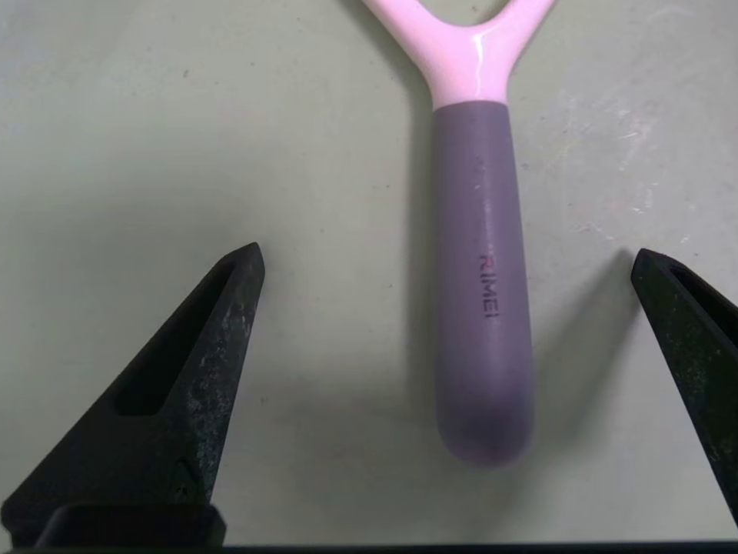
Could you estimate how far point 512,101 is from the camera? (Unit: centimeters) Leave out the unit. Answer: 12.3
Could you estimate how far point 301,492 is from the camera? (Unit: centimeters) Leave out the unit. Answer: 14.0
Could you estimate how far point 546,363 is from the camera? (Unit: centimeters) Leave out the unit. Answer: 12.9
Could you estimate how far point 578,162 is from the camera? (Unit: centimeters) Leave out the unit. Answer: 12.3
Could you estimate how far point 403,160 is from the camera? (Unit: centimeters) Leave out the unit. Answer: 12.7
